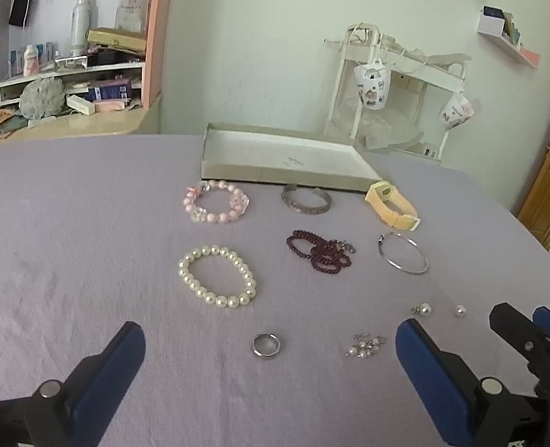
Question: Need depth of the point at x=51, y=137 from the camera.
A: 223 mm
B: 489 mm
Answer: B

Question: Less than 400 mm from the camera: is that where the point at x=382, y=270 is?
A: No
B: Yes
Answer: B

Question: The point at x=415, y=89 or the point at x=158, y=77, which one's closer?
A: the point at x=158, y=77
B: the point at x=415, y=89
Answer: A

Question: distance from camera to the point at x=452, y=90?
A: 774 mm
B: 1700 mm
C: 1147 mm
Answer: A

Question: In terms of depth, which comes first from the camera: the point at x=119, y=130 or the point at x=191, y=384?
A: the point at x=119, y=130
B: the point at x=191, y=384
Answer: B

